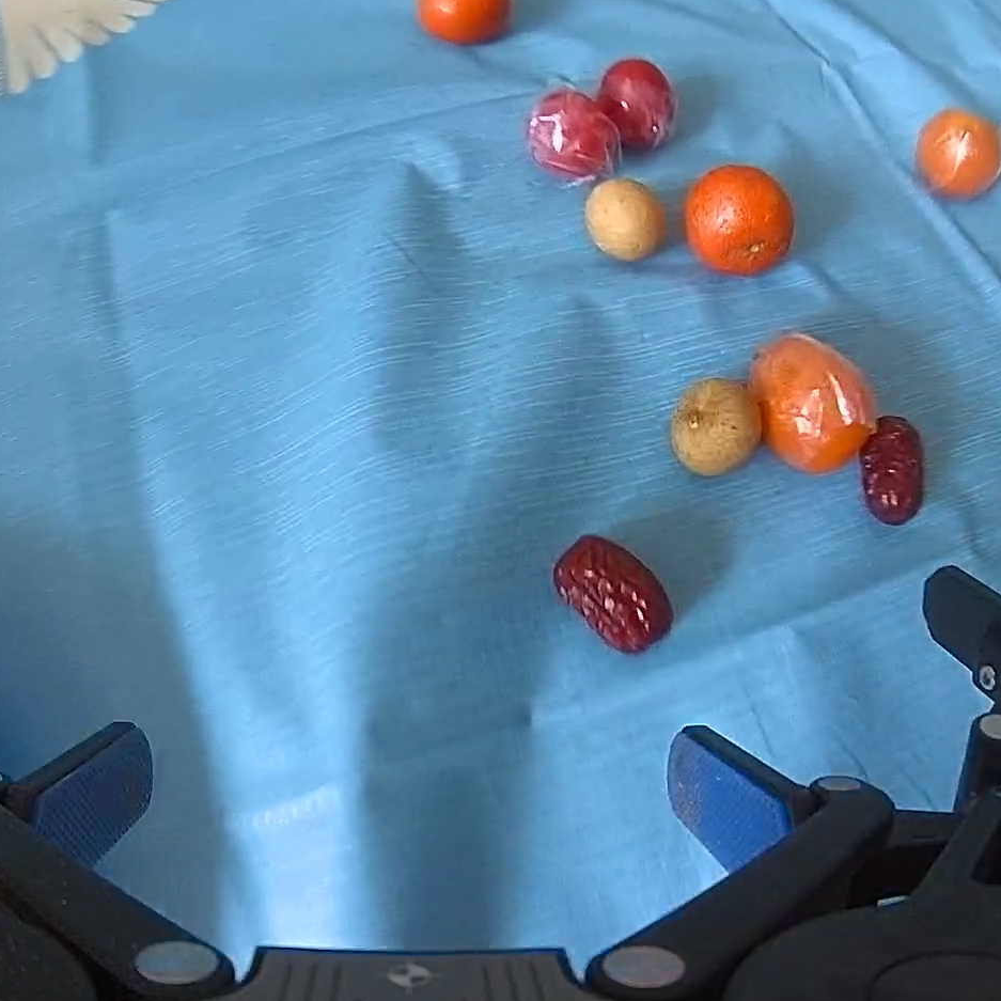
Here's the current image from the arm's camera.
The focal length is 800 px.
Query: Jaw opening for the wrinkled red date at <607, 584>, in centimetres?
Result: Looks like 2.0 centimetres.
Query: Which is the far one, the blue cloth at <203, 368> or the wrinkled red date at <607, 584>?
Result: The blue cloth, by depth.
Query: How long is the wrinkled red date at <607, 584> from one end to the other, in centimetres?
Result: That's around 3.2 centimetres.
